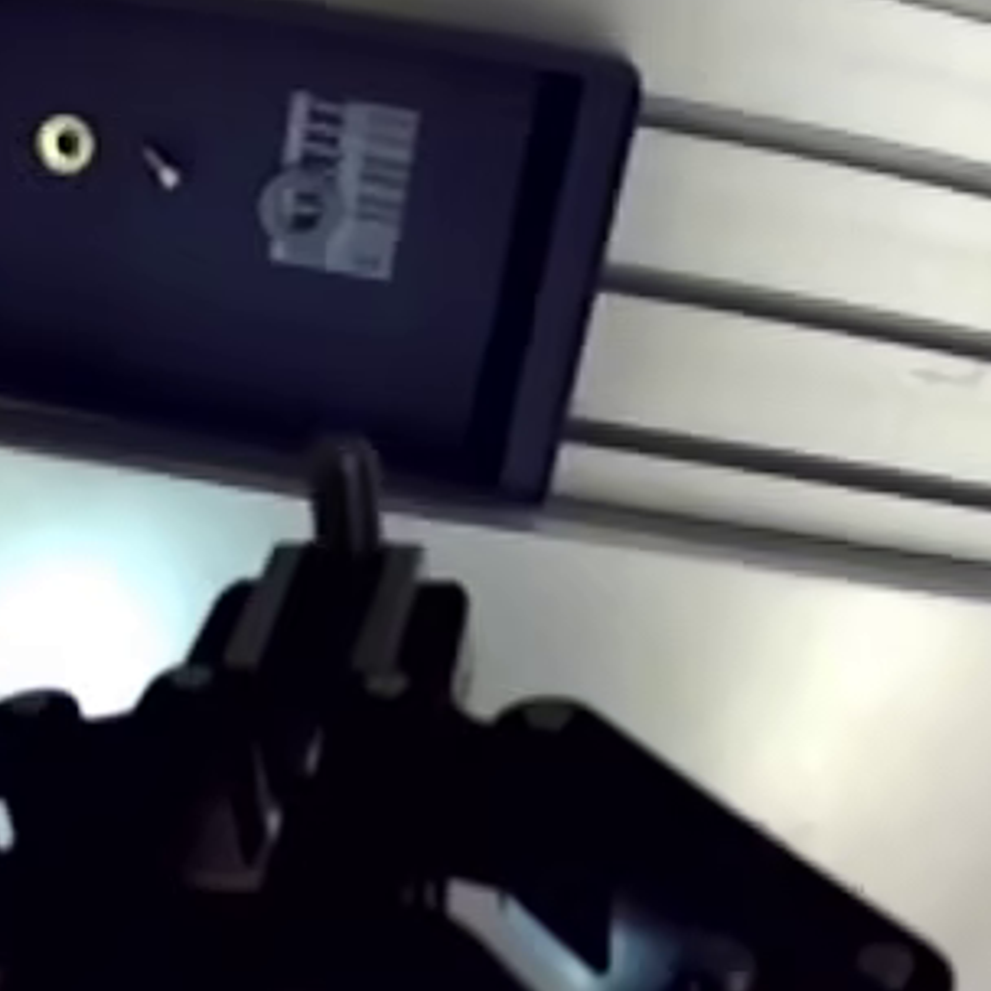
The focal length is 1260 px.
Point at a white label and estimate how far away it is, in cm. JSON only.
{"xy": [340, 190], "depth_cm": 34.0}
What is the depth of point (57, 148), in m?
0.333
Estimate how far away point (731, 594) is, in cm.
39.5
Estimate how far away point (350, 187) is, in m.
0.340
